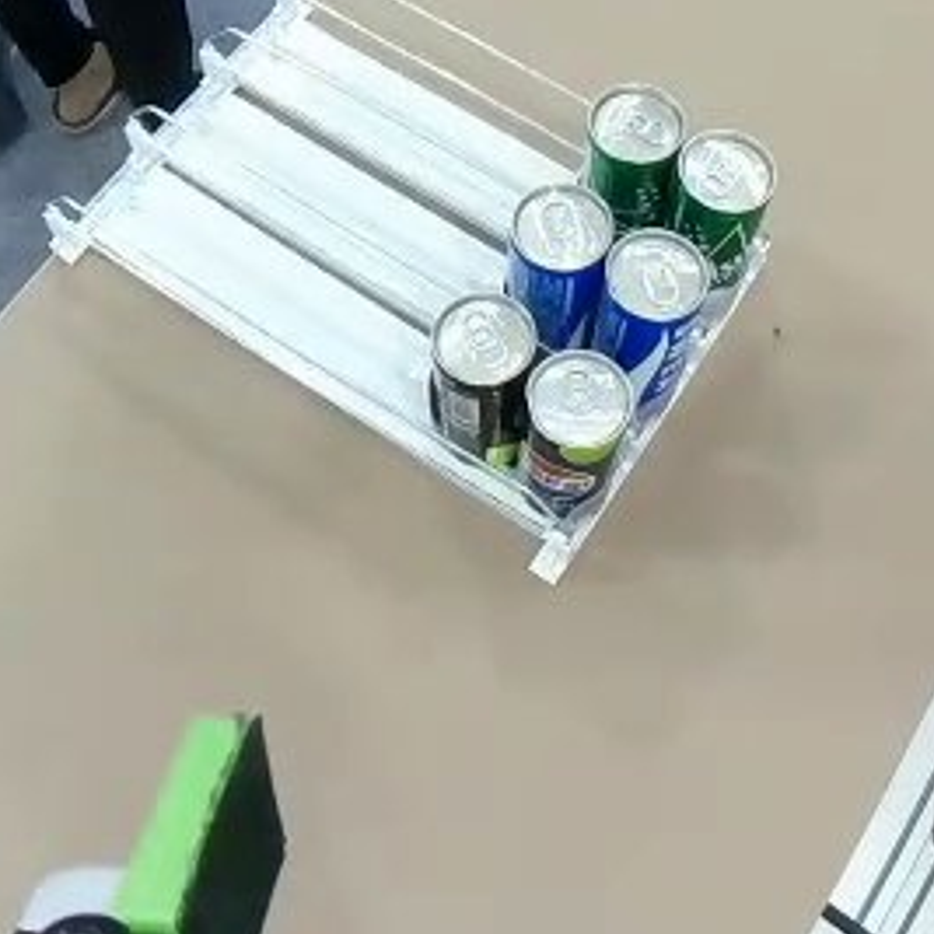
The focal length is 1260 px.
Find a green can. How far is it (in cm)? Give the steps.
Pixel: (631, 120)
Edge pixels: (590, 156), (674, 161)
Size in the image = sqrt((674 - 590)**2 + (161 - 156)**2) = 84 px
Real size ~ 4.4 cm
Depth = focal length * real size / size in the image = 1260 * 4.4 / 84 = 66.0 cm
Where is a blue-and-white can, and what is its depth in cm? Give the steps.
Pixel: (655, 274)
Edge pixels: (604, 303), (694, 332)
Size in the image = sqrt((694 - 604)**2 + (332 - 303)**2) = 95 px
Real size ~ 4.8 cm
Depth = focal length * real size / size in the image = 1260 * 4.8 / 95 = 63.7 cm
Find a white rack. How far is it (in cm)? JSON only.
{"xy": [330, 190], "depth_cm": 77.7}
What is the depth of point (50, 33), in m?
1.603
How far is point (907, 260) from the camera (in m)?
0.804
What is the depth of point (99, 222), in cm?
74.8
